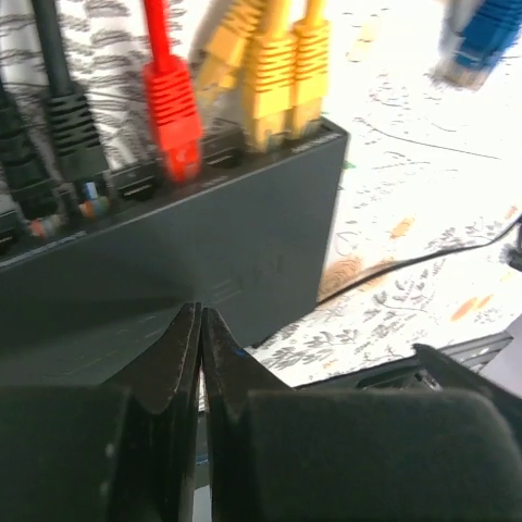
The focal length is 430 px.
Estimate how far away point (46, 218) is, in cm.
11.5
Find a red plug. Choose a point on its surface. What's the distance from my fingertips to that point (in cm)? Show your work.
Where the fingertips would meet: at (200, 316), depth ≈ 14.9 cm
Red plug: at (175, 119), depth ≈ 11.7 cm
Ahead = object depth - fingertip depth = 11.7 - 14.9 = -3.2 cm
Right of the fingertips ≈ -0.7 cm
Down from the fingertips ≈ -5.8 cm
Total distance = √(ahead² + right² + down²) = √((-3.2)² + (-0.7)² + (-5.8)²) = 6.7 cm
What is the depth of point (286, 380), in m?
0.320
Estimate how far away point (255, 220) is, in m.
0.144
